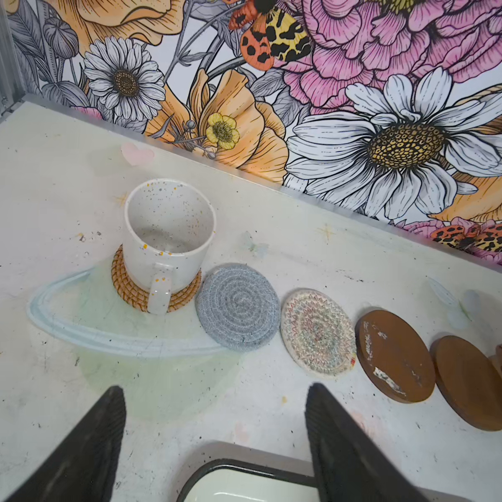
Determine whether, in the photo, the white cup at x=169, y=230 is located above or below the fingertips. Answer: The white cup at x=169, y=230 appears above the fingertips in the photo.
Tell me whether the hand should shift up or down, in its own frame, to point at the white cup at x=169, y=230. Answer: In the gripper's frame, the vertical direction toward the white cup at x=169, y=230 is down.
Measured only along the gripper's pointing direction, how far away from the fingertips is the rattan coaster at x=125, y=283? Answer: About 20.9 cm, forward only.
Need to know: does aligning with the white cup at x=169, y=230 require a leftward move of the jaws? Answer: Yes.
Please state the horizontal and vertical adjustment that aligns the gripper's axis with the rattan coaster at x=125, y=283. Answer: It's 10.2 cm to the left and 9.6 cm down.
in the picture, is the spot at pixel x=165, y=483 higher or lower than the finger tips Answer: The spot at pixel x=165, y=483 is lower in the picture.
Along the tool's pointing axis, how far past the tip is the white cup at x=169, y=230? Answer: 26.0 cm from the fingertips.
